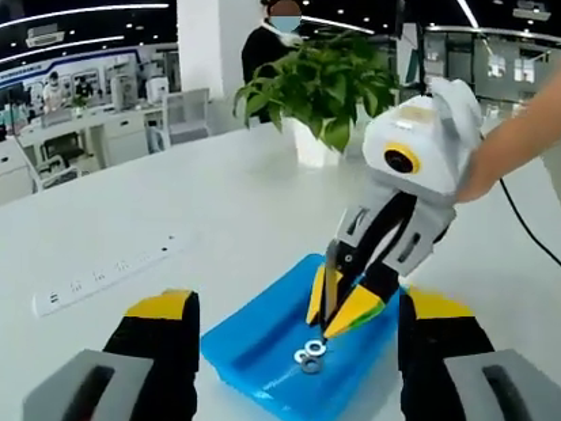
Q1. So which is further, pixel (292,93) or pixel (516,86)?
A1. pixel (516,86)

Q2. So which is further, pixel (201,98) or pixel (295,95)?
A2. pixel (201,98)

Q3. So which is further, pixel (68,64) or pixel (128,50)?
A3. pixel (128,50)

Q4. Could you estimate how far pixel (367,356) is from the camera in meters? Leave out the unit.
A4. 0.24

